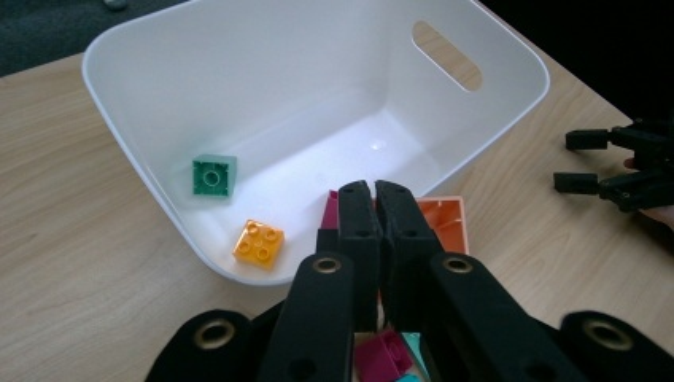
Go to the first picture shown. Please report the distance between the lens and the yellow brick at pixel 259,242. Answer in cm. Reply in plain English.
The estimated depth of the yellow brick at pixel 259,242 from the camera is 28.4 centimeters.

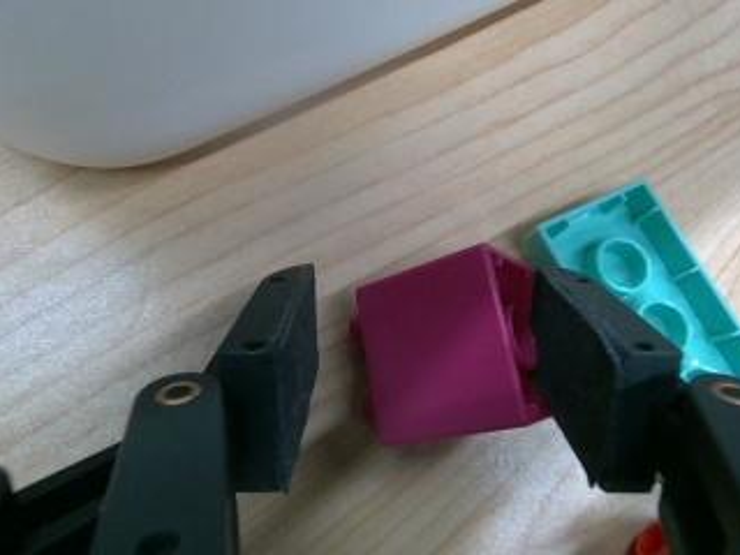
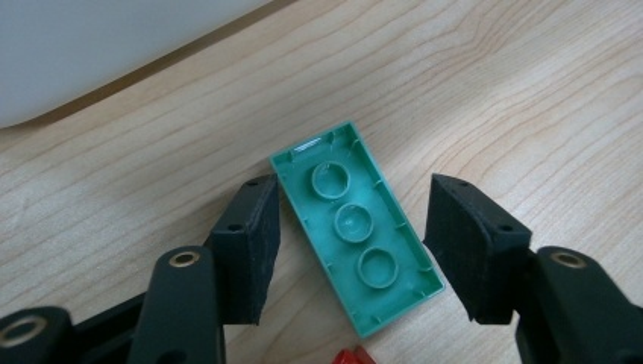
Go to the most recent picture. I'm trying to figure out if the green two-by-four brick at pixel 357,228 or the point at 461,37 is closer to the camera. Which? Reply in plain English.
When the green two-by-four brick at pixel 357,228 and the point at 461,37 are compared by distance to the camera, the closer is the green two-by-four brick at pixel 357,228.

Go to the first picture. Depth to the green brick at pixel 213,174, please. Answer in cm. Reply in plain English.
The estimated depth of the green brick at pixel 213,174 from the camera is 30.0 centimeters.

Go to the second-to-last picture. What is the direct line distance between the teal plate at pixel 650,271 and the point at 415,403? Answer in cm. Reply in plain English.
Between the teal plate at pixel 650,271 and the point at 415,403, the distance is 6.7 centimeters.

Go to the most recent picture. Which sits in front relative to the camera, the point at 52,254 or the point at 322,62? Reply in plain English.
Of the point at 52,254 and the point at 322,62, nearest the camera position is the point at 52,254.

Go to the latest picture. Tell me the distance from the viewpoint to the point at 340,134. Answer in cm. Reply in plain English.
The camera is separated from the point at 340,134 by 11.6 centimeters.

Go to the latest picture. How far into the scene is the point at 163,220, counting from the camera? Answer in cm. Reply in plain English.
The distance between the lens and the point at 163,220 is 11.4 centimeters.

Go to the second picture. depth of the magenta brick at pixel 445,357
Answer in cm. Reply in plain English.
By my estimate, the magenta brick at pixel 445,357 is 8.1 centimeters from the camera.

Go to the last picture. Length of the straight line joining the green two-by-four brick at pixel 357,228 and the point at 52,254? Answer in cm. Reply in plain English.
A straight line from the green two-by-four brick at pixel 357,228 to the point at 52,254 would be 10.1 centimeters long.

